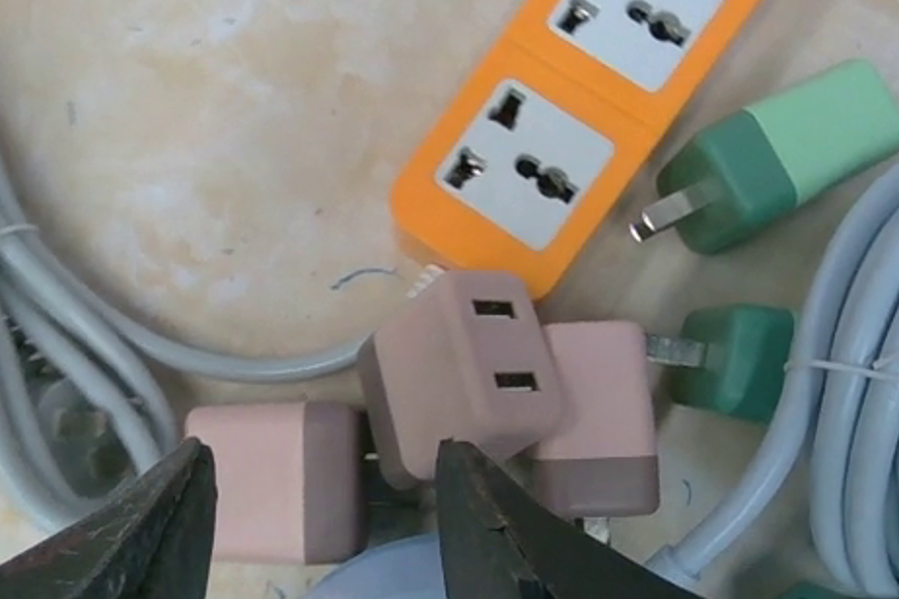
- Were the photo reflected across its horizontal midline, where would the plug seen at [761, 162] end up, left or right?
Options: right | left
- right
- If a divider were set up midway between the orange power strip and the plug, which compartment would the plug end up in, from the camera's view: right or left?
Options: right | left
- right
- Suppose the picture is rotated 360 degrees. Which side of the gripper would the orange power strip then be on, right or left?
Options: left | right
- right
